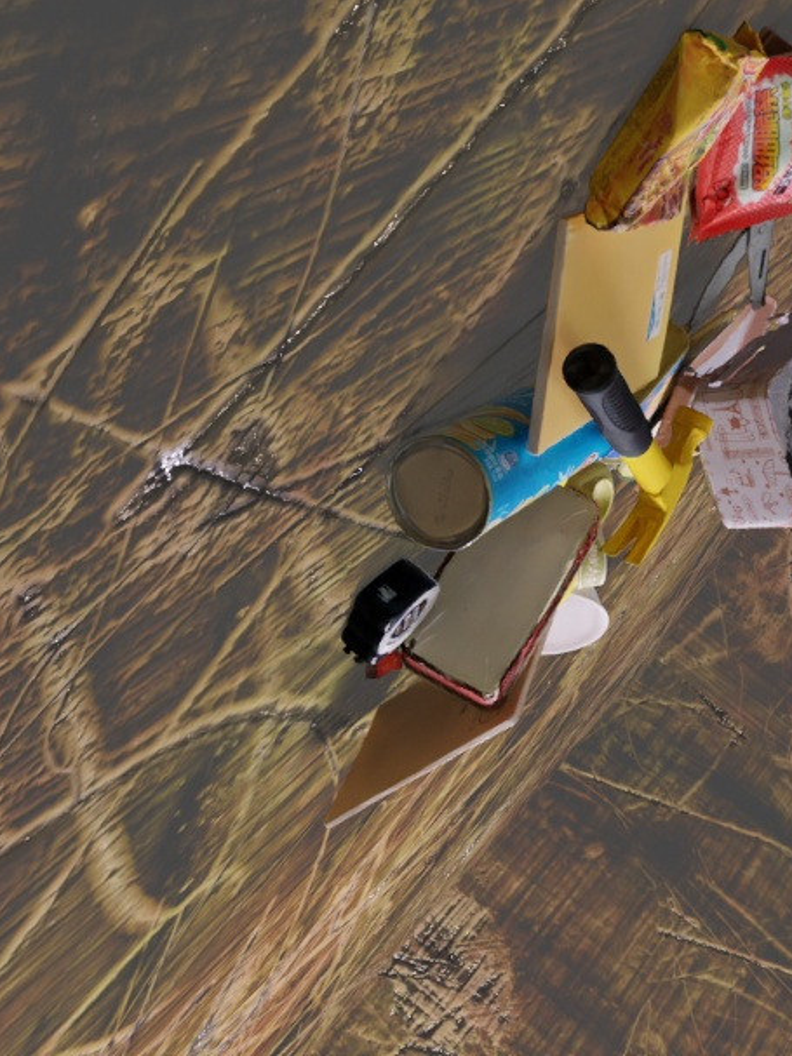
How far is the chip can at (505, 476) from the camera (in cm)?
100.9
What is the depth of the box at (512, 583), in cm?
116.0
